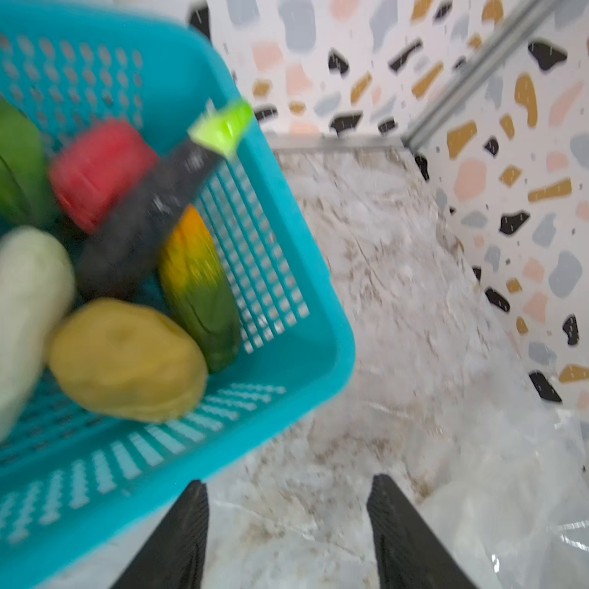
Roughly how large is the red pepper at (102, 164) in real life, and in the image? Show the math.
Real span ≈ 6.9 cm
Edges: (62, 208), (135, 129)
Apparent span = √((135 - 62)² + (208 - 129)²) = 108 px
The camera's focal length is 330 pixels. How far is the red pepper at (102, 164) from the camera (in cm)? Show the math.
Depth = focal length × real span / apparent span = 330 × 6.9 / 108 = 21.1 cm
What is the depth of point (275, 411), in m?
0.171
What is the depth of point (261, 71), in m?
0.338
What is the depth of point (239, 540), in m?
0.237
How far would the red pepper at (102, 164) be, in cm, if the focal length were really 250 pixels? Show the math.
Depth = focal length × real span / apparent span = 250 × 6.9 / 108 = 16.0 cm
